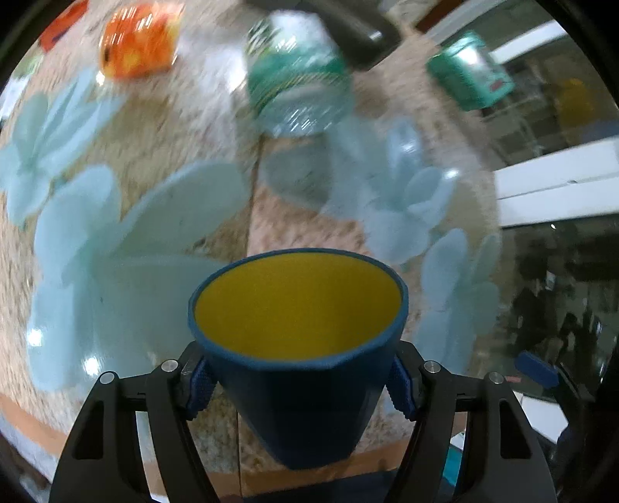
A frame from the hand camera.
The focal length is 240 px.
Input: Find the real distance, not the image one, between the spot at (343, 399) and the spot at (233, 260). I need it in millimetres. A rough figure will do.
Output: 104 mm
Input: Distance from camera to the spot at (368, 283): does it exceed 200 mm? Reply YES or NO.
Output: NO
Input: Which sits further from the lens, the spot at (170, 106) or the spot at (165, 363)?
Output: the spot at (170, 106)
Input: From where this photo was taken, how far away is the spot at (349, 426)? I need it in millimetres. A rough figure will do.
Output: 77 mm
